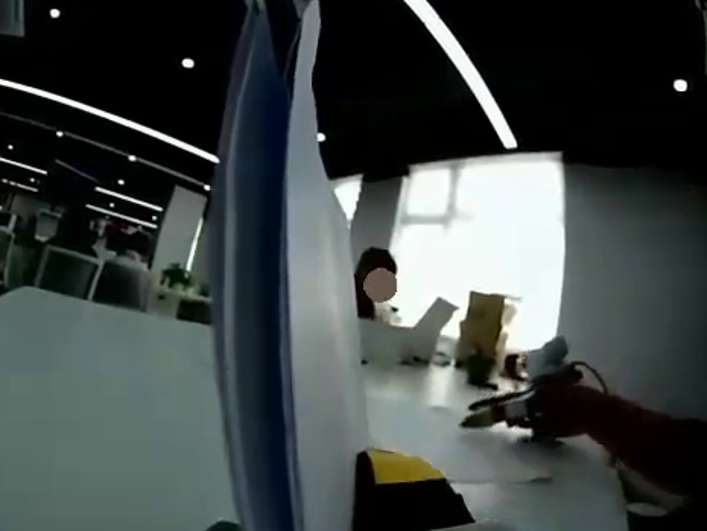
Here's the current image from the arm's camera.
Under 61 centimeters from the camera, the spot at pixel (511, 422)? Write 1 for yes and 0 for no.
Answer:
1
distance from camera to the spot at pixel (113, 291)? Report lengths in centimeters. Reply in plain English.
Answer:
The camera sees the spot at pixel (113, 291) at a depth of 190.1 centimeters.
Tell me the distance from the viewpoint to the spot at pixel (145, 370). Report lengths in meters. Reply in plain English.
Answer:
The spot at pixel (145, 370) has a depth from the camera of 0.346 meters.
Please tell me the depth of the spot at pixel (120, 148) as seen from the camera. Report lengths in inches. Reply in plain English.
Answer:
The estimated depth of the spot at pixel (120, 148) from the camera is 151.9 inches.
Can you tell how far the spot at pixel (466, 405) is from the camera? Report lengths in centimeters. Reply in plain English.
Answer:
From the lens, the spot at pixel (466, 405) is about 61.6 centimeters away.
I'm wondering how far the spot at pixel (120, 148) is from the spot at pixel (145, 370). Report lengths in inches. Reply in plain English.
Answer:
The spot at pixel (145, 370) and the spot at pixel (120, 148) sit about 208.5 inches from each other.
